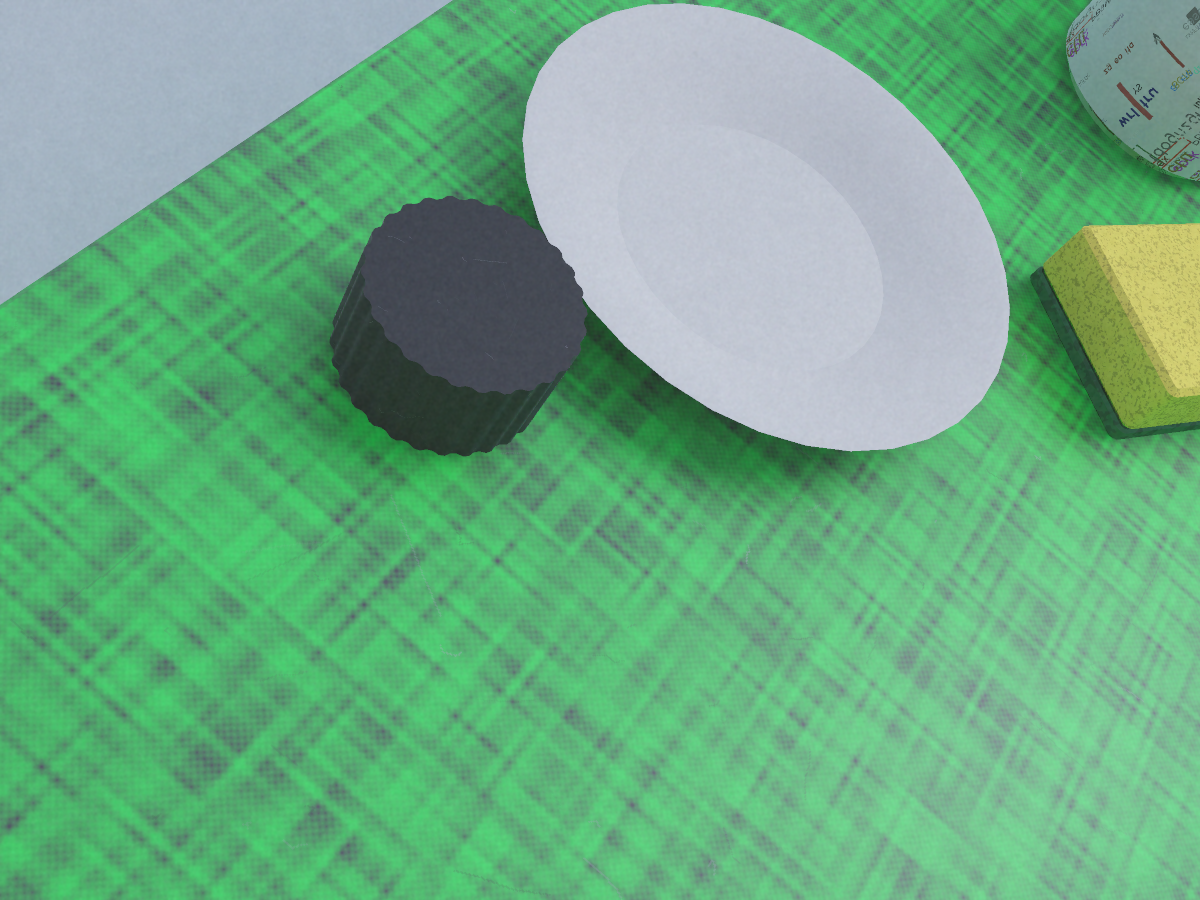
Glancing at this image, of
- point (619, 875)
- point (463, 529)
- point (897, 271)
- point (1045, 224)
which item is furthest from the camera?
point (1045, 224)

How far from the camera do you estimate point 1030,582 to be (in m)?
0.415

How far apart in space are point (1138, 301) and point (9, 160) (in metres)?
0.930

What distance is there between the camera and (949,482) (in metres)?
0.422

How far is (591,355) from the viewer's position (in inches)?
15.39

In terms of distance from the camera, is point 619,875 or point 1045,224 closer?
point 619,875

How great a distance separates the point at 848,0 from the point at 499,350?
259 mm

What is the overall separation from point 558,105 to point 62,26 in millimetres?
934

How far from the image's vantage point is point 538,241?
0.361 metres

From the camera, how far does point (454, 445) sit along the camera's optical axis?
353mm

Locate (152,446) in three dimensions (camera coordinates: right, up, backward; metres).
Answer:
(-0.103, 0.001, -0.326)

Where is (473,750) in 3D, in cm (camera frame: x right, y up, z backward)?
(-2.9, -6.8, -32.1)

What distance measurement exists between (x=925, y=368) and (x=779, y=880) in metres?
0.163

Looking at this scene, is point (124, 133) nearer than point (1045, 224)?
No

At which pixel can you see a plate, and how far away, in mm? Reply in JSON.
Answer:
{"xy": [766, 227], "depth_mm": 439}

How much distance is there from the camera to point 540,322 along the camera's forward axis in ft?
1.144

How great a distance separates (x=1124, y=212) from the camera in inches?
20.73

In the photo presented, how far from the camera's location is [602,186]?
1.360 feet
